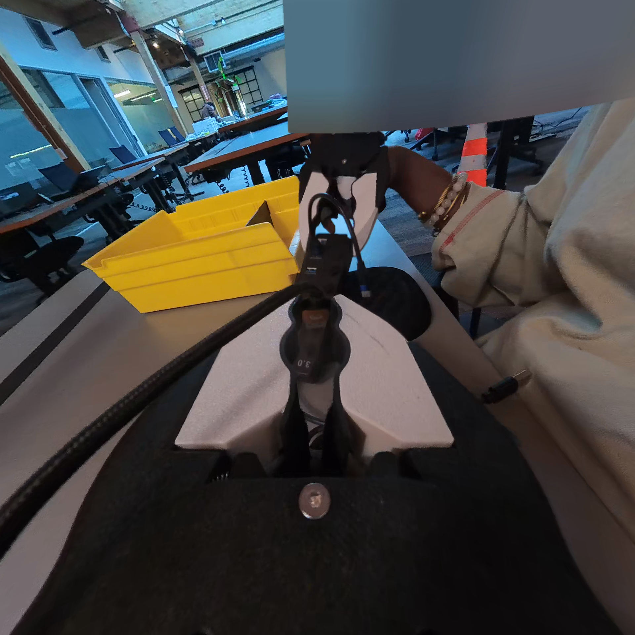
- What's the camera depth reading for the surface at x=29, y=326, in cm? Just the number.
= 51.7
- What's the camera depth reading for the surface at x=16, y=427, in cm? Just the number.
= 30.5
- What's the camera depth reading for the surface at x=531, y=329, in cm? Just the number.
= 20.2
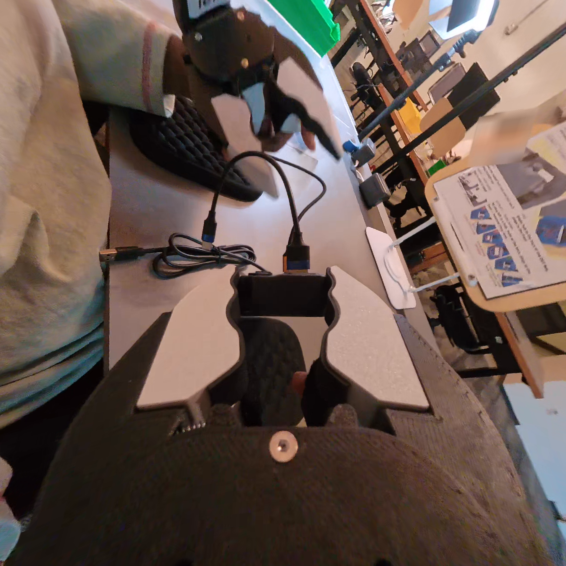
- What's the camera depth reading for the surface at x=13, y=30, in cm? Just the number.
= 13.2
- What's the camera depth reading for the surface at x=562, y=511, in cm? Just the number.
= 309.4
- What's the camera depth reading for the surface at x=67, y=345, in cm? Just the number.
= 21.1
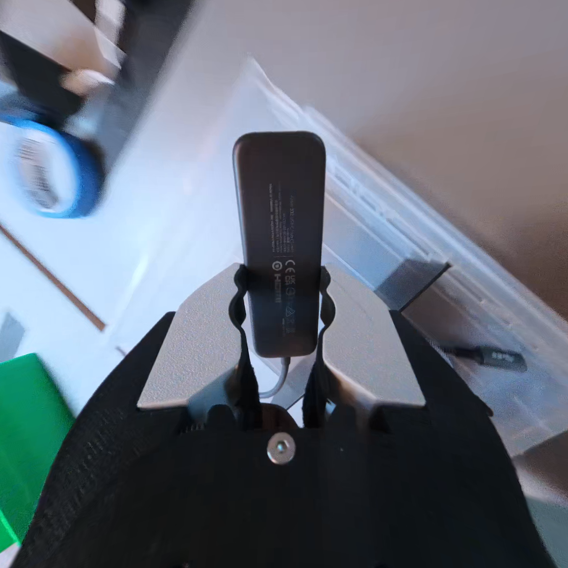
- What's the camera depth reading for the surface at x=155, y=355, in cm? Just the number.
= 7.4
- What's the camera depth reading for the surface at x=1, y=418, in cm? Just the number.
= 29.4
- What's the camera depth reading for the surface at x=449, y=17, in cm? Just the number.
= 16.8
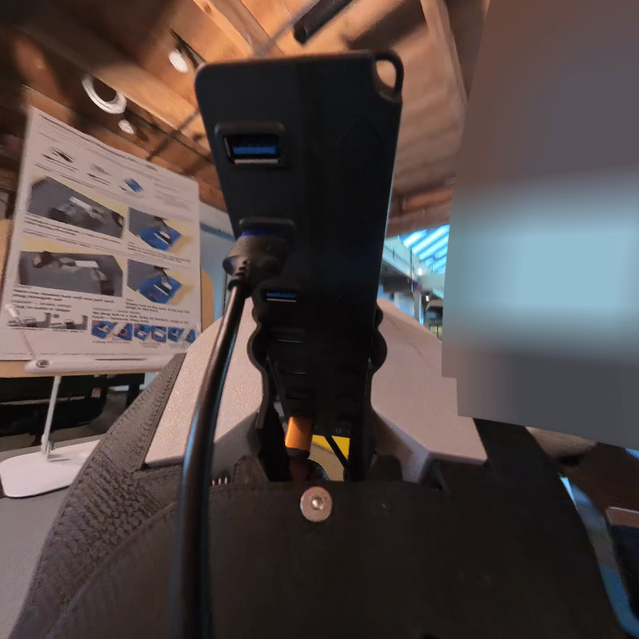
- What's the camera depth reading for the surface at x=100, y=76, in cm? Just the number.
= 233.6
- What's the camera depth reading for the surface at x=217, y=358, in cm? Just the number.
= 6.3
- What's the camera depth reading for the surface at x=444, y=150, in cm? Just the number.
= 347.8
